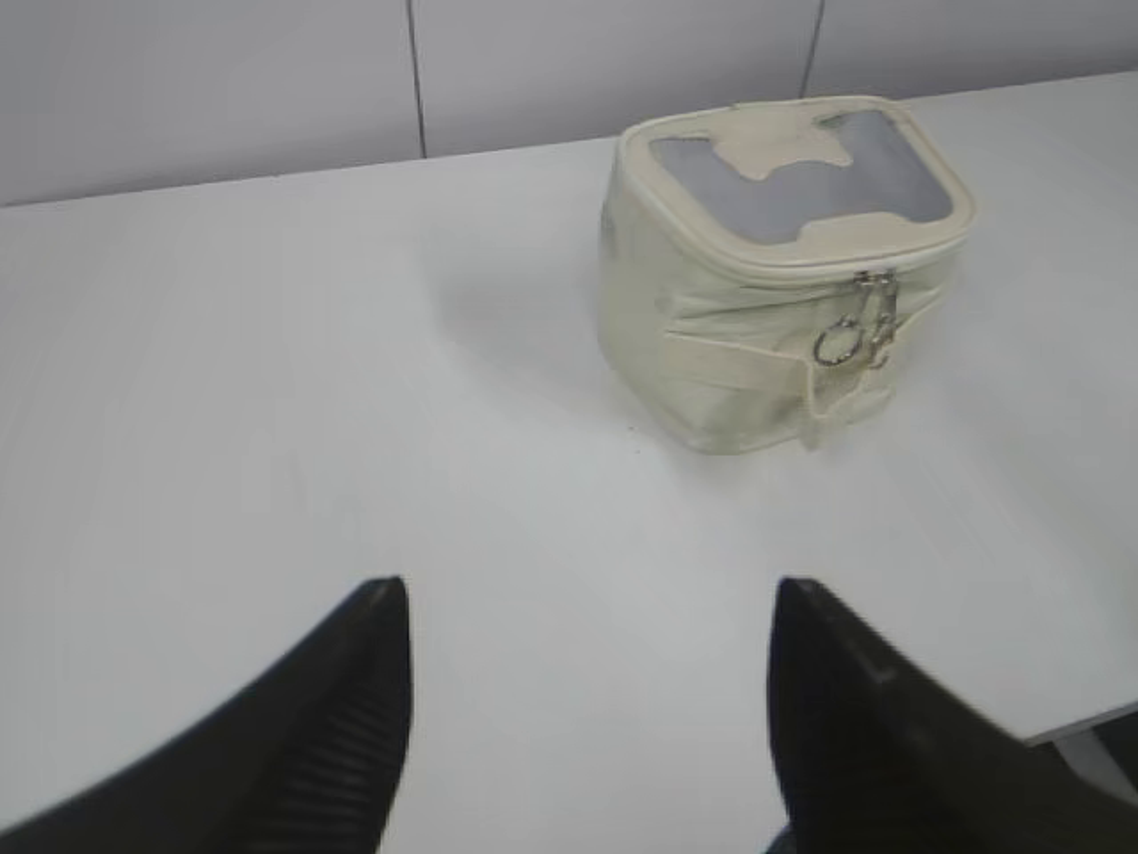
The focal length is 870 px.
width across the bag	19 cm.
